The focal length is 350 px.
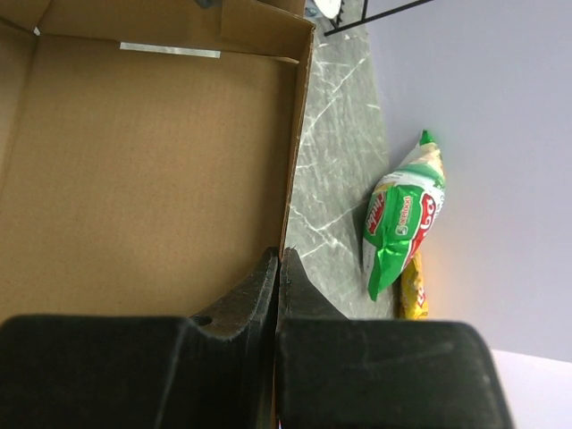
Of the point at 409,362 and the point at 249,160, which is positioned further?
the point at 249,160

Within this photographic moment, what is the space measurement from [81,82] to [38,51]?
2.5 centimetres

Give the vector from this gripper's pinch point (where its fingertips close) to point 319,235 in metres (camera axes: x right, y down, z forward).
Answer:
(0.038, 0.009, 0.273)

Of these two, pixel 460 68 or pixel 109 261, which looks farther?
pixel 460 68

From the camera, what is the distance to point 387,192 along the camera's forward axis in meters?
0.432

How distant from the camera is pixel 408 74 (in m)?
0.590

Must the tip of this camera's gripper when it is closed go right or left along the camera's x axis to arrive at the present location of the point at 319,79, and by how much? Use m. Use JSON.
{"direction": "right", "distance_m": 0.038}

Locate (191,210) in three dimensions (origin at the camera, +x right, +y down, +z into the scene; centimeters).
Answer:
(-4.5, -0.1, 15.6)

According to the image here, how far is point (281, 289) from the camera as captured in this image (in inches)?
3.84

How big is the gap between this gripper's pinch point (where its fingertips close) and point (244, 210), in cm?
2.7

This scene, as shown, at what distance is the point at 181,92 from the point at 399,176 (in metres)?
0.430

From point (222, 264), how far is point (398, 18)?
55.9 centimetres

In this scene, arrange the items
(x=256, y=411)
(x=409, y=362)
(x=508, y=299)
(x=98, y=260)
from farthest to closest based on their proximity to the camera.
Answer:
(x=508, y=299) → (x=98, y=260) → (x=256, y=411) → (x=409, y=362)

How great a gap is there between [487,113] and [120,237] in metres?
0.585

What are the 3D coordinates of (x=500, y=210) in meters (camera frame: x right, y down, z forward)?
(0.364, -0.004, 0.612)

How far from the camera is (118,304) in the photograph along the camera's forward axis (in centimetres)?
14.6

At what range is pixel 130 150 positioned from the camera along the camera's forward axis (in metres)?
0.157

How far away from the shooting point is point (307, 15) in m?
0.309

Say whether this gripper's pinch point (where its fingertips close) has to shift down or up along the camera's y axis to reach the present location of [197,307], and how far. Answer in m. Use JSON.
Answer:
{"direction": "down", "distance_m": 0.022}

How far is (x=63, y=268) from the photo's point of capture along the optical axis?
0.146 m

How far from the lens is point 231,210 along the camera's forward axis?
15.7 centimetres

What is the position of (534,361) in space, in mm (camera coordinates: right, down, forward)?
(464, 286, 668)

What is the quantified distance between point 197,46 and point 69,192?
88 mm

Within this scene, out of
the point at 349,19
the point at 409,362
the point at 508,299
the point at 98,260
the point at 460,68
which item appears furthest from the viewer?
the point at 508,299

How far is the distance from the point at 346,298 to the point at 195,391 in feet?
1.520

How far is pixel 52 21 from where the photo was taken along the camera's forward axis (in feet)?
0.507
